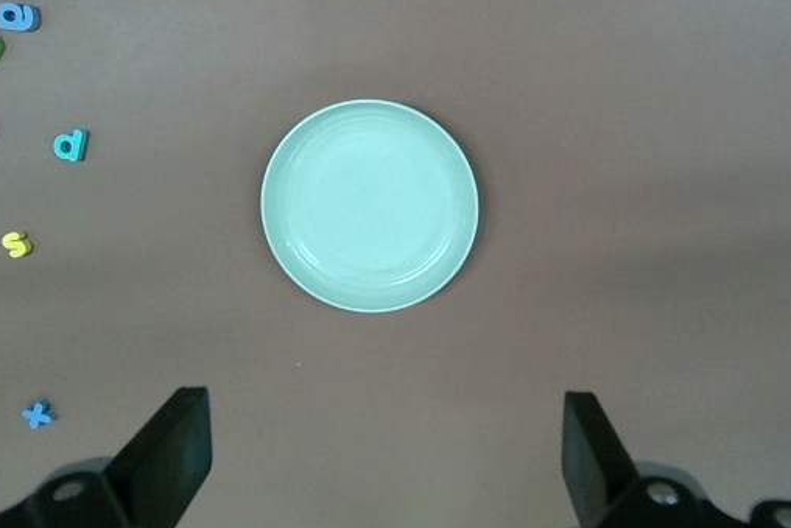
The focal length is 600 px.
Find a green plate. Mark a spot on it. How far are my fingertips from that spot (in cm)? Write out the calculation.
Where the fingertips would meet: pixel (392, 405), depth ≈ 16.4 cm
Green plate: pixel (371, 206), depth ≈ 56.9 cm
Forward = object depth − fingertip depth = 56.9 − 16.4 = 40.5 cm
Right of the fingertips ≈ -4.7 cm
Down from the fingertips ≈ -4.1 cm
Distance = √(forward² + right² + down²) = √(40.5² + (-4.7)² + (-4.1)²) = 41.0 cm
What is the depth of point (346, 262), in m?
0.58
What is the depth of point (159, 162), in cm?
57.3
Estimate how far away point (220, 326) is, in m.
0.60
